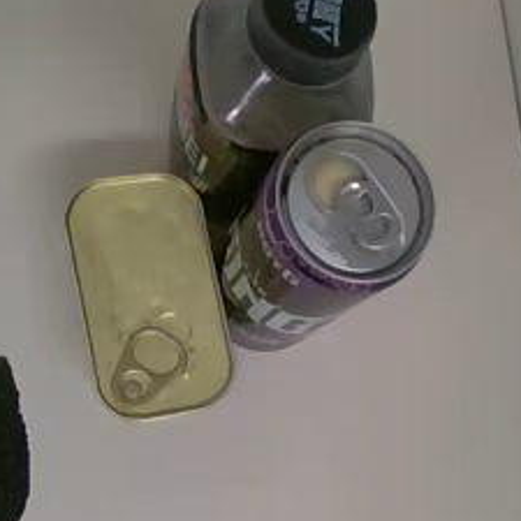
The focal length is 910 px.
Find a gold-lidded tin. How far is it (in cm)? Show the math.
Pixel: (135, 230)
Edges: (127, 177), (172, 413)
Size in the image = sqrt((172 - 127)^2 + (413 - 177)^2) = 240 px
True size ≈ 9.8 cm
Distance from the camera = focal length * true size / size in the image = 910 * 9.8 / 240 = 37.2 cm
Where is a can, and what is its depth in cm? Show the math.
Pixel: (336, 225)
Edges: (275, 166), (356, 301)
Size in the image = sqrt((356 - 275)^2 + (301 - 166)^2) = 157 px
True size ≈ 5.0 cm
Distance from the camera = focal length * true size / size in the image = 910 * 5.0 / 157 = 29.0 cm
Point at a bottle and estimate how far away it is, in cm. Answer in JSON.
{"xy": [274, 68], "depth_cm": 29.7}
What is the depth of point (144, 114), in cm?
42.9
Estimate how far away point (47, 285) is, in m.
0.40
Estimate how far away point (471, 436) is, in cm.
45.8
